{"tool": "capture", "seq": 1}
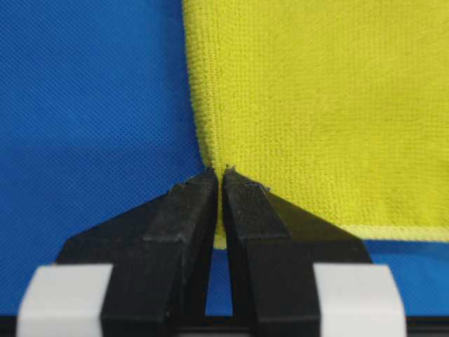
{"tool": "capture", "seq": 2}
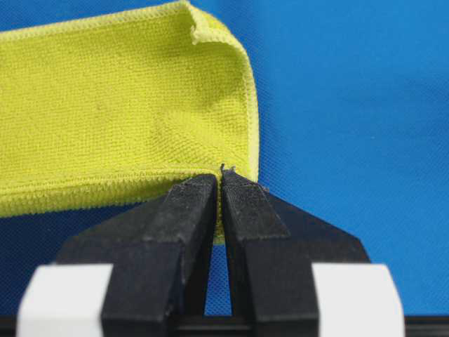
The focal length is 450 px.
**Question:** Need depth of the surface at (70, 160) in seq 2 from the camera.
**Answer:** 173 mm

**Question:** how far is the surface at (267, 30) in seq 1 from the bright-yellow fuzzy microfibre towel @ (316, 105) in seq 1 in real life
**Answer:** 33 mm

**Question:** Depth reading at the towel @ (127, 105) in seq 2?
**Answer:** 177 mm

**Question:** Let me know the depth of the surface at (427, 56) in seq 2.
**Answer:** 186 mm

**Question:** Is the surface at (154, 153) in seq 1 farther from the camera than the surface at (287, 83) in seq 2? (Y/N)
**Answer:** N

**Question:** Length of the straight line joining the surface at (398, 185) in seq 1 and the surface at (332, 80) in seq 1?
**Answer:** 46 mm

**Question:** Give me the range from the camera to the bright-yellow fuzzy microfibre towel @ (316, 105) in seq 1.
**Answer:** 166 mm

